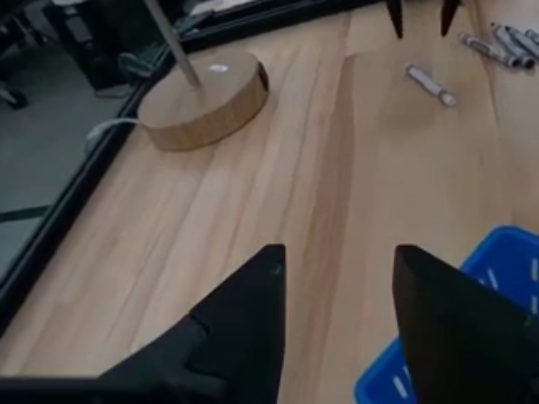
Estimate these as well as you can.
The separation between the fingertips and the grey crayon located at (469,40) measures 44.3 centimetres.
